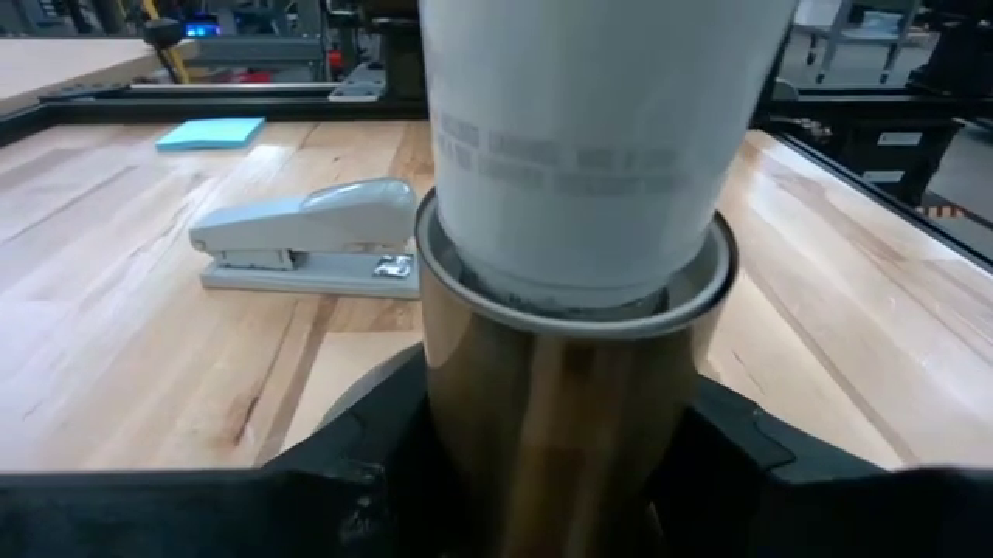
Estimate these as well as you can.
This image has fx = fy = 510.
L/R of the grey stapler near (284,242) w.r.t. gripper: Left.
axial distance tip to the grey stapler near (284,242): 139 millimeters.
